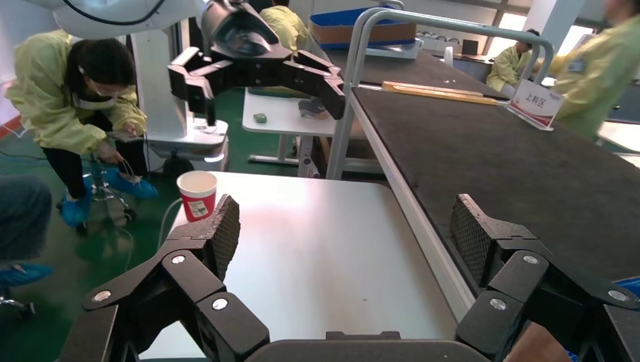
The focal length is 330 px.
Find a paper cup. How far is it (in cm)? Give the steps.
Location: (196, 193)
Edge pixels: (181, 199), (216, 189)
Size in pixels = √((216 - 181)² + (199 - 189)²) = 36 px
Real size ≈ 7.7 cm
Distance = focal length × real size / size in pixels = 330 × 7.7 / 36 = 70.6 cm
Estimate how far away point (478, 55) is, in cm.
556.0
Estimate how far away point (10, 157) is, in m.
2.324
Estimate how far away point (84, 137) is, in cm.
142.9
